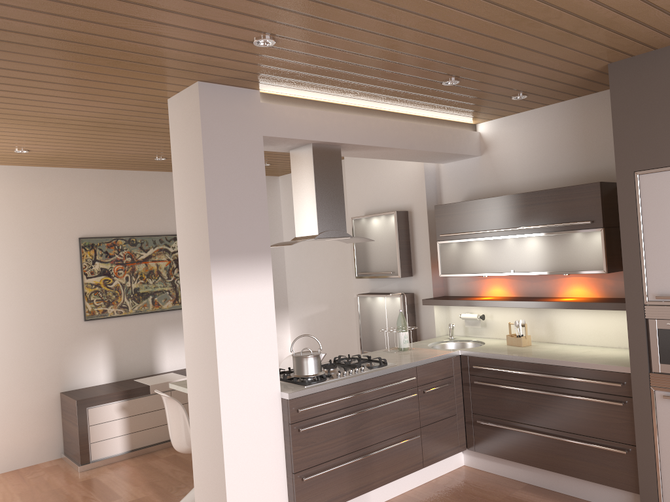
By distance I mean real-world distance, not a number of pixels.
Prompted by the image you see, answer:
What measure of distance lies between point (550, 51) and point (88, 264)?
4471mm

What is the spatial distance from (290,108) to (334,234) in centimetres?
85

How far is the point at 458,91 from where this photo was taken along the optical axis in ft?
12.4

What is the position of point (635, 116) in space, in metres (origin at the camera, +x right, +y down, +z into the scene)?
(1.71, -0.77, 3.30)

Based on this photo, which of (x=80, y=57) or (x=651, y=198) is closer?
(x=80, y=57)

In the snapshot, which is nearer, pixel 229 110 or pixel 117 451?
pixel 229 110

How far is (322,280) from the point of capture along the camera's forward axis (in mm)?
6525

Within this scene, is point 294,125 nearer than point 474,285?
Yes

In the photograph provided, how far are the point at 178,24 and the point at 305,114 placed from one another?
1.33m

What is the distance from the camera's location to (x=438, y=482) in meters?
4.20

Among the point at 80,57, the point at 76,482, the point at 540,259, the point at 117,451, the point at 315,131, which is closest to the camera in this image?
the point at 80,57

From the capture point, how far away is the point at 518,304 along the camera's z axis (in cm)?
429

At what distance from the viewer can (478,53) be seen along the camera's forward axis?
306 centimetres

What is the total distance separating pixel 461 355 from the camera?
14.4ft

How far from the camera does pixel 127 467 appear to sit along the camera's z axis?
4.97 metres

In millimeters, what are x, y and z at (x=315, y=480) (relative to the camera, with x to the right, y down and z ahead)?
(-115, 1372, 3471)

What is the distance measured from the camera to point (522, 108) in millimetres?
4402

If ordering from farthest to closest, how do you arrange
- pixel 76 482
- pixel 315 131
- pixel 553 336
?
pixel 76 482, pixel 553 336, pixel 315 131

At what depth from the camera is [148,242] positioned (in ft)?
19.6

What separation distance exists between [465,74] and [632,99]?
3.12 ft

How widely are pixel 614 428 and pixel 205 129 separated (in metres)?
3.00

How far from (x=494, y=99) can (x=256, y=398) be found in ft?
8.45

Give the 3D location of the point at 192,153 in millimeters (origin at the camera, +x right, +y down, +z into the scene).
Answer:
(-805, -550, 3284)
